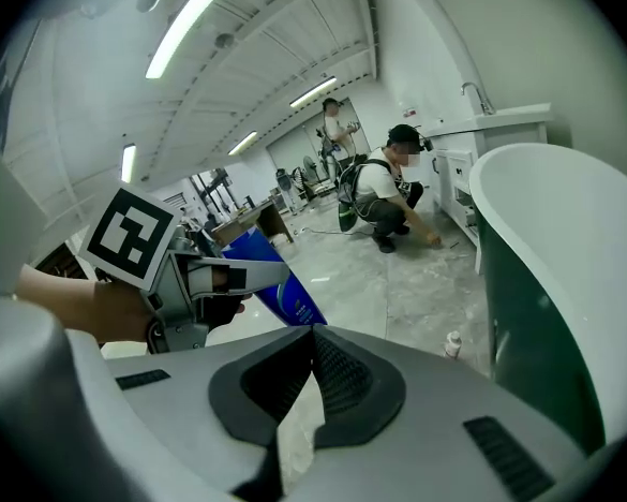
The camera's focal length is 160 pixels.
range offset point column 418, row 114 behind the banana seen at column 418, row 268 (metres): banana not found
estimated depth of point column 281, row 278 (metres): 0.179
camera depth of the crouching person (metres): 1.006
true distance point column 377, row 230 to point column 386, row 356 (metres): 1.218
